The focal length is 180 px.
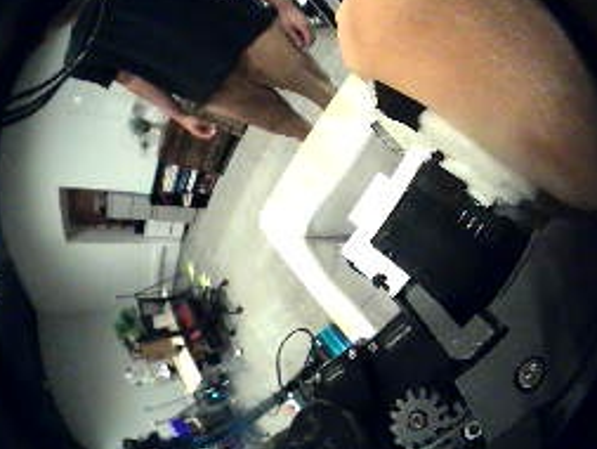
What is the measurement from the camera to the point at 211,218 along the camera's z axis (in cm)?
234.9

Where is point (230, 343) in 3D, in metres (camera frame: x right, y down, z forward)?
(-0.948, 1.633, 2.060)

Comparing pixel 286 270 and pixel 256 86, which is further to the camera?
pixel 286 270

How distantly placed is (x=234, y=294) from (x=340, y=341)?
6.026ft

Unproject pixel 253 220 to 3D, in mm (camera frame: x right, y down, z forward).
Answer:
(-448, -35, 1745)

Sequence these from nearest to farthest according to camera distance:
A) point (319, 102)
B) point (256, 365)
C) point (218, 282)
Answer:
point (319, 102) → point (256, 365) → point (218, 282)

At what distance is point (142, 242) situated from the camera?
2.368 meters

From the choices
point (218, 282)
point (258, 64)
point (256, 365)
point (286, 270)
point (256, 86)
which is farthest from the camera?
point (218, 282)

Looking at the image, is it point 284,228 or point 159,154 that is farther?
point 159,154

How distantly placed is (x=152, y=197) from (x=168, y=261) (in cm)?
166.1

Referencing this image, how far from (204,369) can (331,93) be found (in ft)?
10.982

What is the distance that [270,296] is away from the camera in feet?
5.197

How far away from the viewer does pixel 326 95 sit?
0.615 metres

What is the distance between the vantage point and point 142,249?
2.426 m

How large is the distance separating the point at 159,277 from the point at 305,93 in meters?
4.068

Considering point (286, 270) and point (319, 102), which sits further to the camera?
point (286, 270)

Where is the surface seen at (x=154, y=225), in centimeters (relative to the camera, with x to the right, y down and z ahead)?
(-233.4, 2.1, 239.4)

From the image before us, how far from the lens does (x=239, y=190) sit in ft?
6.313

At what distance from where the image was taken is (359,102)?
33.0 cm

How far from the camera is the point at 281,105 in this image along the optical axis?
25.24 inches

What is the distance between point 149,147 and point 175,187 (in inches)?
23.42

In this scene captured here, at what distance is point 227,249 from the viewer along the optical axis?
2049 mm

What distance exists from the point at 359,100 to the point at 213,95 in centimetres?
42.8
